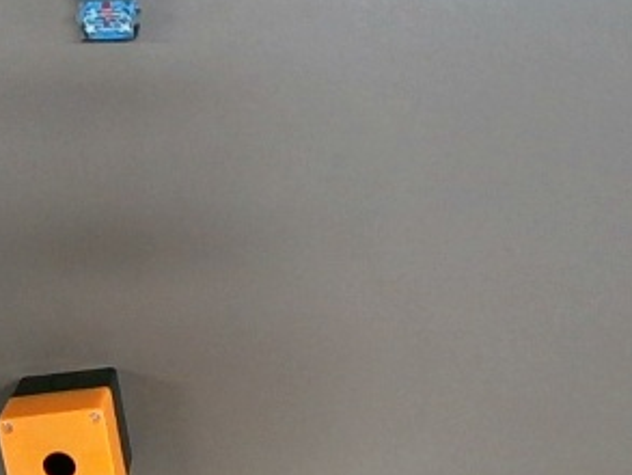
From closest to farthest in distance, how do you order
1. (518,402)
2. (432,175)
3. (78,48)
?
1. (78,48)
2. (432,175)
3. (518,402)

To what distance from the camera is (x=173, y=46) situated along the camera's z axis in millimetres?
542

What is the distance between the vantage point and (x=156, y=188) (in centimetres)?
56.8

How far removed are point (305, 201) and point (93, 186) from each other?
0.478 ft

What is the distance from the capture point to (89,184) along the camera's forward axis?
56.3cm

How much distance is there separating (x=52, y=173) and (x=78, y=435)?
0.175 meters

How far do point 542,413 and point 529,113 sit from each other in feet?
0.748

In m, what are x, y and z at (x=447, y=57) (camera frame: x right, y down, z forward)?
(0.087, -0.121, 0.560)

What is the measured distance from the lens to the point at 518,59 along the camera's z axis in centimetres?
56.4

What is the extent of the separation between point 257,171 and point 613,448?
0.347 m

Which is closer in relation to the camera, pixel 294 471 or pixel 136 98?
pixel 136 98

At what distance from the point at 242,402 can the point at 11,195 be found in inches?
8.80

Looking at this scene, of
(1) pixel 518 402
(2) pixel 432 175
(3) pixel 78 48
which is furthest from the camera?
(1) pixel 518 402

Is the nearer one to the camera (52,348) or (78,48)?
(78,48)

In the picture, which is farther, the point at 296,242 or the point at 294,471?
the point at 294,471

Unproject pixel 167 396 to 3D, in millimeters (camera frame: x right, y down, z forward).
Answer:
(-110, 116, 613)

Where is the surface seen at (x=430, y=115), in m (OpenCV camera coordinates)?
(0.077, -0.083, 0.570)

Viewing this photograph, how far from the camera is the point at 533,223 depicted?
1.964ft

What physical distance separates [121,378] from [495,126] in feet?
1.051

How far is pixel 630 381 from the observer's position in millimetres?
641

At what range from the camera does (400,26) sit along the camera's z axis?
55.1cm

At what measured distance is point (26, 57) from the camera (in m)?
0.535

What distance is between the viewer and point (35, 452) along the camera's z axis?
548 millimetres
